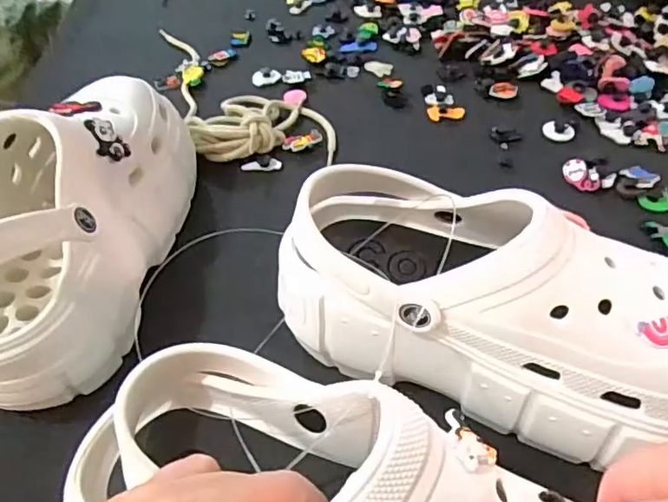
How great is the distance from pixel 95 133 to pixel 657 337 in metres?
0.324

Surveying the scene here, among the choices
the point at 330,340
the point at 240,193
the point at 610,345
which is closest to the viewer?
the point at 610,345

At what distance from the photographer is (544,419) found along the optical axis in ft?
0.920

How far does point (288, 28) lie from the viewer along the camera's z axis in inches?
25.48

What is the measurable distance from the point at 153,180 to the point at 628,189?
34.8 cm

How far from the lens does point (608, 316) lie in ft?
0.838

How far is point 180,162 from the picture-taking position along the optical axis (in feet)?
1.427

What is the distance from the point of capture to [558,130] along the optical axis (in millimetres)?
497

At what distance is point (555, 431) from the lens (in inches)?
11.05

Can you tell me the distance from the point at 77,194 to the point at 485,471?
0.266 meters

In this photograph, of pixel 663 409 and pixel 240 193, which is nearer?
pixel 663 409

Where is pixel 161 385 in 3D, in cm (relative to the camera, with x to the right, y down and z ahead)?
(-7.6, 5.9, 25.8)

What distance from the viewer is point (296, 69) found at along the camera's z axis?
582 millimetres

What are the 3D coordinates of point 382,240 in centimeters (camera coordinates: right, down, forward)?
(2.8, -0.6, 33.8)

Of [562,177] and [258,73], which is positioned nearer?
[562,177]

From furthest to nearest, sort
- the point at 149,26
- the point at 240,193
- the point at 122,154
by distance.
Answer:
1. the point at 149,26
2. the point at 240,193
3. the point at 122,154

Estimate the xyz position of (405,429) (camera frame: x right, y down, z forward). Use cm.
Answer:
(2.4, 5.9, 19.4)

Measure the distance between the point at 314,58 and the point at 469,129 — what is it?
18.5 cm

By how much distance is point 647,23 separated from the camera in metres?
0.602

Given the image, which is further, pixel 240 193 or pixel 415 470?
pixel 240 193

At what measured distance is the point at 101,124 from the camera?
36.4 cm

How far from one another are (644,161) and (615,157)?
0.84 inches

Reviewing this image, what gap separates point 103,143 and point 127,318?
10.9cm
